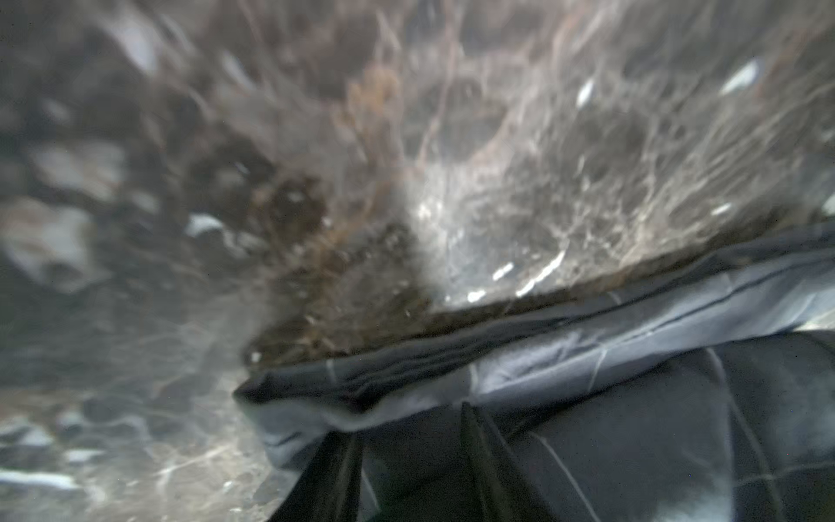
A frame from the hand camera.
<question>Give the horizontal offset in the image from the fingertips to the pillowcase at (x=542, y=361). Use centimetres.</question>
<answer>4.2cm to the right.</answer>
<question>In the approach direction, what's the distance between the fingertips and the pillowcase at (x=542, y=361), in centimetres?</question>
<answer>Around 0.8cm.</answer>
